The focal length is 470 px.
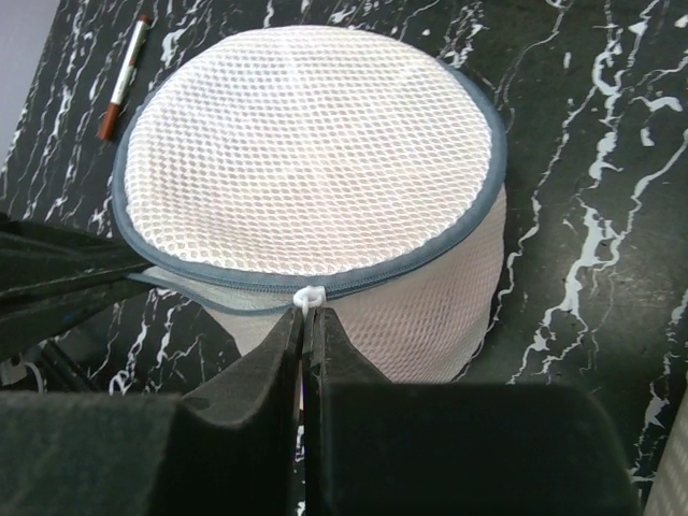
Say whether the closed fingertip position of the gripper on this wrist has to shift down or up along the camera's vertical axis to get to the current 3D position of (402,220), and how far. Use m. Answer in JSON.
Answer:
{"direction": "up", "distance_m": 0.033}

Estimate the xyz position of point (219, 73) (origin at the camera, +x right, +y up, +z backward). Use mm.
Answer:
(-57, 84, -211)

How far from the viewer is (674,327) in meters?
0.250

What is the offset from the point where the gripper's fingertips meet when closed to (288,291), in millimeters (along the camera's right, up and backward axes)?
(-7, 7, -9)

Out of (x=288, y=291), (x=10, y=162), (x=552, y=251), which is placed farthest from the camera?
(x=10, y=162)

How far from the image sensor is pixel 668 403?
9.73 inches

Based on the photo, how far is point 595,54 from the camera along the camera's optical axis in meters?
0.286

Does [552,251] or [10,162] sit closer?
[552,251]

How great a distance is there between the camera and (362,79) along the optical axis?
0.214 meters

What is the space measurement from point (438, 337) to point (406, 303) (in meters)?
0.034

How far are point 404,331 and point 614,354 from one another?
13.9 centimetres

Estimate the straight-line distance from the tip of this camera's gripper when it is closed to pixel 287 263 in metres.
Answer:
0.023

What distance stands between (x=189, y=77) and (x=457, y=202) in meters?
0.131

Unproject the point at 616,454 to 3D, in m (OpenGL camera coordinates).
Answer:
(0.019, -0.014, -0.033)

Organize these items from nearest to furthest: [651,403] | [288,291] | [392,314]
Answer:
1. [288,291]
2. [392,314]
3. [651,403]

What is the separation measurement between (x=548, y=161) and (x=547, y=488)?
29.4 centimetres

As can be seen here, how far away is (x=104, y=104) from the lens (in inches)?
20.68

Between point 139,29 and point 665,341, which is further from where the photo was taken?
point 139,29

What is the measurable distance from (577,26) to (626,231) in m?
0.133

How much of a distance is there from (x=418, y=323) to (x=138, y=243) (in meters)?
0.120

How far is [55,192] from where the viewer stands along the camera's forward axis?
1.822 feet

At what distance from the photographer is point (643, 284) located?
259 millimetres

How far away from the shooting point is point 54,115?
578 mm

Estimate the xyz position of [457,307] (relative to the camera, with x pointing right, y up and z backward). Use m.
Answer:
(0.053, -0.024, -0.221)

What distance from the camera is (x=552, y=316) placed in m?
0.279

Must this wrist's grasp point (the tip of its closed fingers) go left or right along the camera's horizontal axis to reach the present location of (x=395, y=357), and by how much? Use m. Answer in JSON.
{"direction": "right", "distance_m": 0.035}

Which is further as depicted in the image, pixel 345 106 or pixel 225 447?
pixel 345 106
